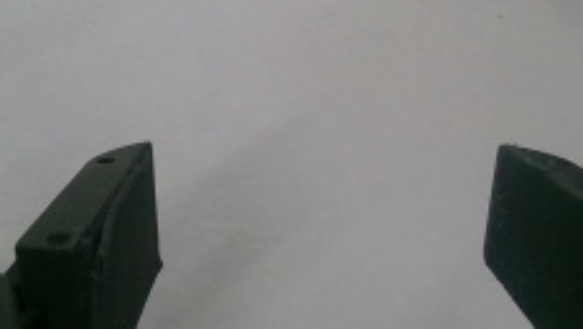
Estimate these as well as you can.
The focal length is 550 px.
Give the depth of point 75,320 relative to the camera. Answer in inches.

Estimated at 2.7 in.

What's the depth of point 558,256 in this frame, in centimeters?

It's 8.6 cm away.

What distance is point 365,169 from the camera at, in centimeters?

Approximately 18.2 cm.

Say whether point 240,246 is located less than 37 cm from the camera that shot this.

yes

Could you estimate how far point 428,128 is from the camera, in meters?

It's about 0.201 m away.

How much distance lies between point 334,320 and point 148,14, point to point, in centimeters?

approx 11.4 cm

